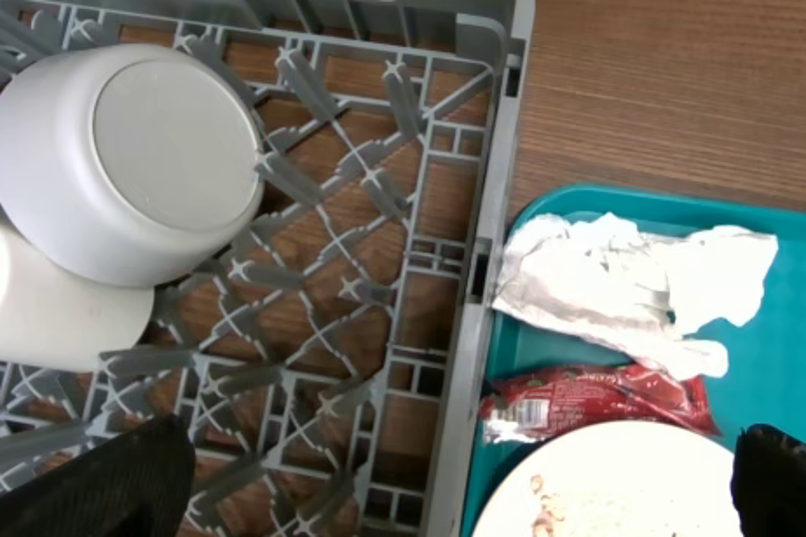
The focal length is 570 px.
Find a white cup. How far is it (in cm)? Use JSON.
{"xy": [121, 126], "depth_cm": 23.7}
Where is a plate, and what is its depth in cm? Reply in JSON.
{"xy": [621, 490], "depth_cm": 31.6}
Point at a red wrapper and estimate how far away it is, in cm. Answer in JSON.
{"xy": [552, 401], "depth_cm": 31.7}
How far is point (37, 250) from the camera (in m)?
0.245
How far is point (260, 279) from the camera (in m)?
0.301
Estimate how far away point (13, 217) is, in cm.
23.8
